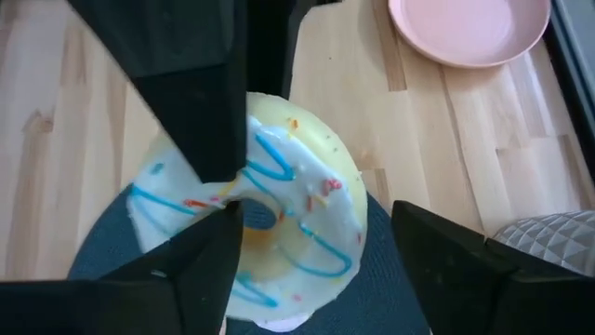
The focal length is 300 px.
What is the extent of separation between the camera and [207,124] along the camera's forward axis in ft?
0.248

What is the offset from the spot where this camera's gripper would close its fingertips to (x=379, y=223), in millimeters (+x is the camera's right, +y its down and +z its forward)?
(80, 43, 215)

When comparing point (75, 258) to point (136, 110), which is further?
point (136, 110)

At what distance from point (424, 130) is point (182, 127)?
0.334 meters

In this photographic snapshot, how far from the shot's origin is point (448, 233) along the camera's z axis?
0.078 meters

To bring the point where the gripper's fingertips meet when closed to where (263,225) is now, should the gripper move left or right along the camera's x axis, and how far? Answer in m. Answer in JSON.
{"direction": "left", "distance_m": 0.021}

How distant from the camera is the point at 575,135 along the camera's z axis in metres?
0.349

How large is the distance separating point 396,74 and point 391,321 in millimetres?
281

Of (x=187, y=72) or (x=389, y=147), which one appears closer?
(x=187, y=72)

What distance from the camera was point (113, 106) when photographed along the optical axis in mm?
375

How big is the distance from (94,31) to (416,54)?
38.8 cm

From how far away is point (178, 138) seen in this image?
0.079 metres

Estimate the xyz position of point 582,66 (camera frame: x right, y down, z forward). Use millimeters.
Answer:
(343, -118, 358)

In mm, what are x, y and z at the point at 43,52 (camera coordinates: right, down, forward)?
(-335, -150, 398)

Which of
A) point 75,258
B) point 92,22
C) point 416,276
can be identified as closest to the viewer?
point 92,22

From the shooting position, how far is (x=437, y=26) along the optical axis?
388 mm

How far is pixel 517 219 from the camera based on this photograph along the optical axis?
0.327 meters

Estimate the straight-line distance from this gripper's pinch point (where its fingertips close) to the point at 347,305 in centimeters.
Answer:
23.6

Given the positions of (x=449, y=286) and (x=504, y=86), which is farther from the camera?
(x=504, y=86)

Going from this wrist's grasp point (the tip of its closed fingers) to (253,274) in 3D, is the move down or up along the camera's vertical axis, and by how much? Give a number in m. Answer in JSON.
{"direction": "down", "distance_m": 0.019}

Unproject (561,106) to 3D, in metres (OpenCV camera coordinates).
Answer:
(0.319, -0.071, 0.359)

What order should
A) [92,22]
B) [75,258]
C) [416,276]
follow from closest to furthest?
[92,22]
[416,276]
[75,258]

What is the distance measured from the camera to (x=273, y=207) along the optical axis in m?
0.094

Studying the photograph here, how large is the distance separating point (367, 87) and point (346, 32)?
0.083 m

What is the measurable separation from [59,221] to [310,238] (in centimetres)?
36.8

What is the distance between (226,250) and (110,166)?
33.6 centimetres

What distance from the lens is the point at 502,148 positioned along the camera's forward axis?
1.141ft
